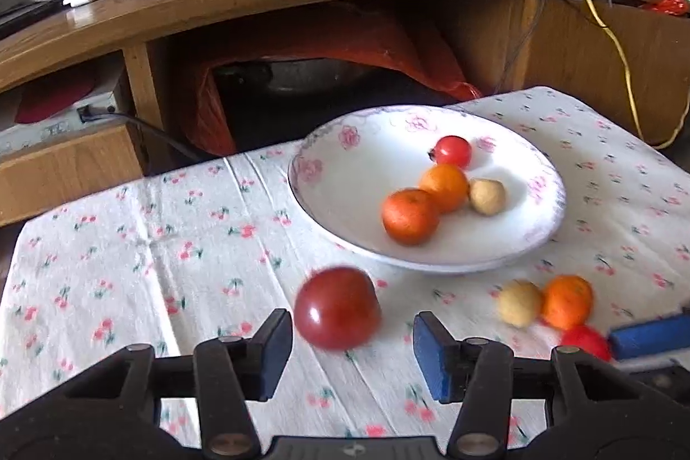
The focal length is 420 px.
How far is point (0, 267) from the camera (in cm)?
41.0
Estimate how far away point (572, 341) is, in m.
0.180
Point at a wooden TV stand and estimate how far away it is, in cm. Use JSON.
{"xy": [483, 16], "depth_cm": 47.8}
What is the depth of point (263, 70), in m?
0.409
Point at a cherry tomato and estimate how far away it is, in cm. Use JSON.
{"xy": [451, 150], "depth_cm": 29.6}
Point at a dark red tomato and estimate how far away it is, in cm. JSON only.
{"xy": [336, 307], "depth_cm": 18.2}
